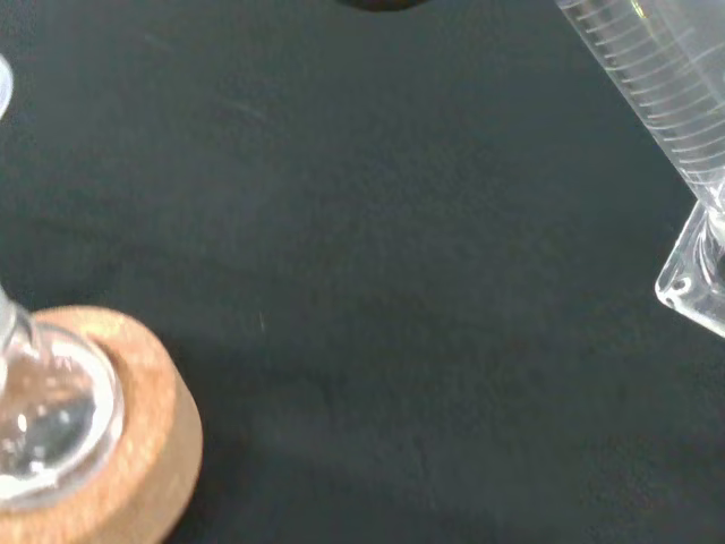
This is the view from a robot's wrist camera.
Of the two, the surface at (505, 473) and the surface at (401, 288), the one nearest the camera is the surface at (505, 473).
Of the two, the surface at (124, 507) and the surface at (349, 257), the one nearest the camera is the surface at (124, 507).
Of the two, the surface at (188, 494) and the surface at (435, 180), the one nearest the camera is the surface at (188, 494).
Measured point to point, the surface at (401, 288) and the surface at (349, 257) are 26 mm apart.
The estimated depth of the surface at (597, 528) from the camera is 200 mm.
